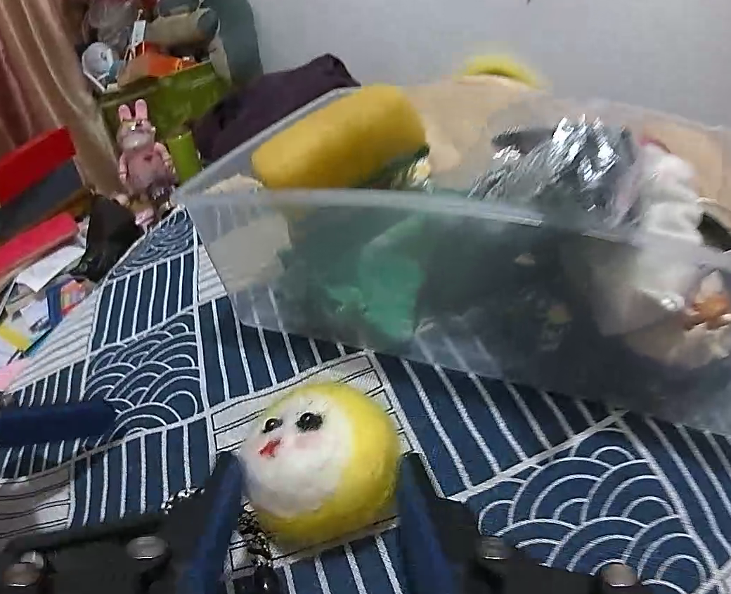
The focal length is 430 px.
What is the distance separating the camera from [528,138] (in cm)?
12.0

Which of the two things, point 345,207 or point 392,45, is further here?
point 392,45

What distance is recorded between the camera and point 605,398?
5.46 inches

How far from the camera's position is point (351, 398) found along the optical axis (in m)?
0.122

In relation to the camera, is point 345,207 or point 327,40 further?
point 327,40

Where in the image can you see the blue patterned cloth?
[644,527]

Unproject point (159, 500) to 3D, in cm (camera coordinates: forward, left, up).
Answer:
(13.9, 7.8, -7.6)

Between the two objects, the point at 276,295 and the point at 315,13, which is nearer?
the point at 276,295

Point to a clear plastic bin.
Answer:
(539, 274)

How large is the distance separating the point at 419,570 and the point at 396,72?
5.257 ft

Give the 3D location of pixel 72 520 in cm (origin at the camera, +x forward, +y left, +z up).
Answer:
(13.5, 12.3, -9.1)

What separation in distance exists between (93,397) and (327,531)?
154 millimetres

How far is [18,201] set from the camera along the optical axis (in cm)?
78.4

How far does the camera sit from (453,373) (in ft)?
0.538

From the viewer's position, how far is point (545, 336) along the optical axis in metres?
0.133

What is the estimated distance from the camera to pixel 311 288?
166 mm

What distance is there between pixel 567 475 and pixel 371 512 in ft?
0.222

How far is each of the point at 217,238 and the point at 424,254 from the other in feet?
0.276

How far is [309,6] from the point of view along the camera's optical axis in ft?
4.417

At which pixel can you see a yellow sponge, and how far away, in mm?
(339, 137), 146 mm
